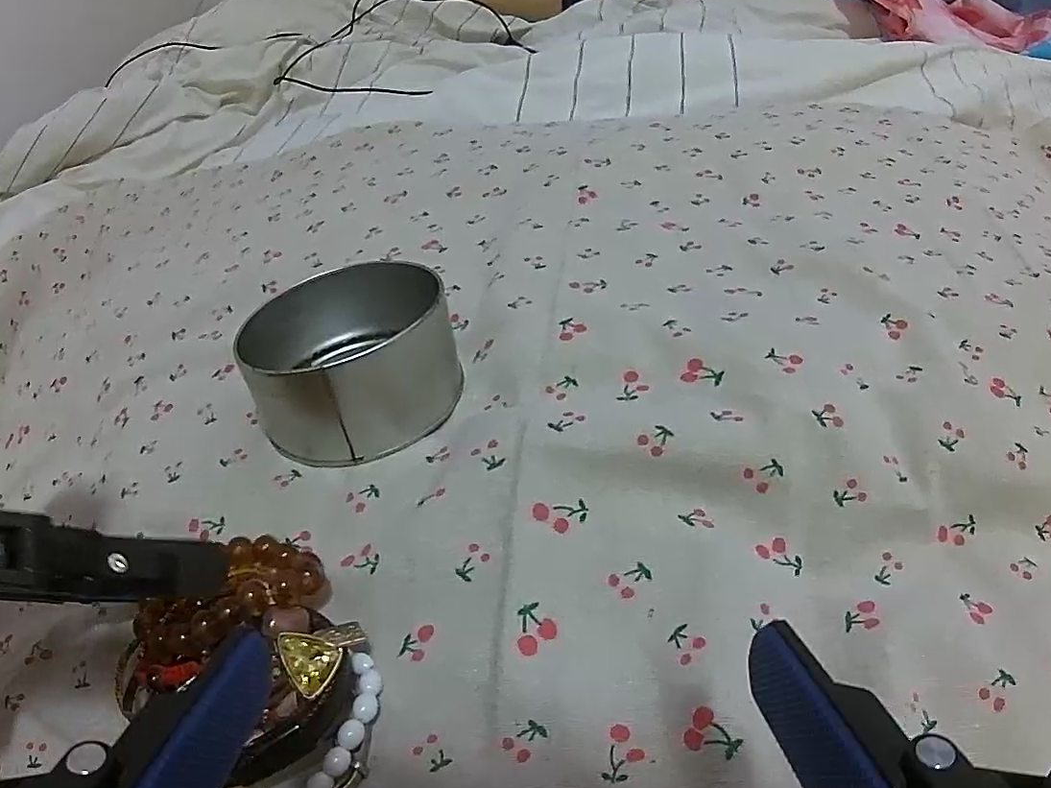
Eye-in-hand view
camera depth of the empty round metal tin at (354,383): 22.1 centimetres
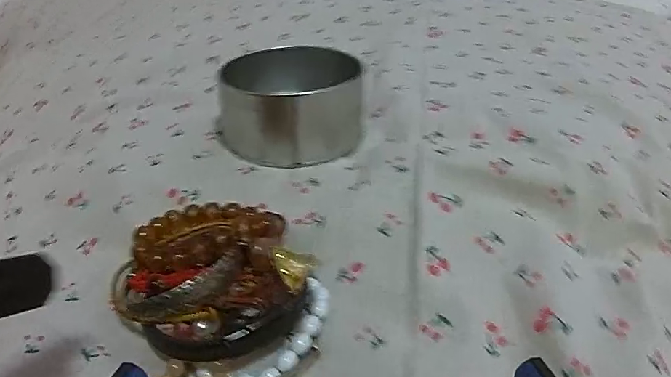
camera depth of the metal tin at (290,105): 24.8 centimetres
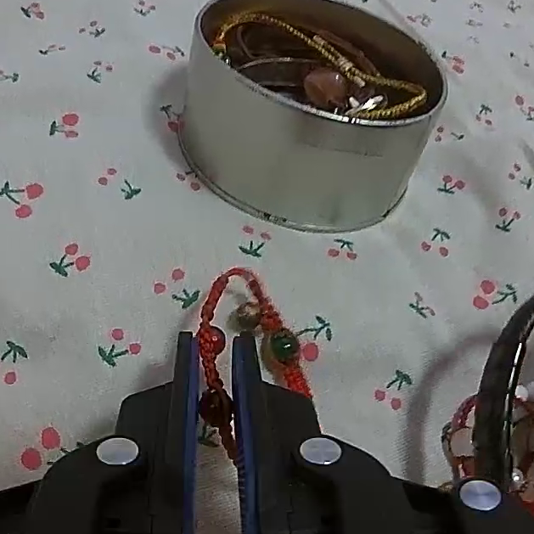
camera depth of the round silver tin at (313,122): 15.1 centimetres
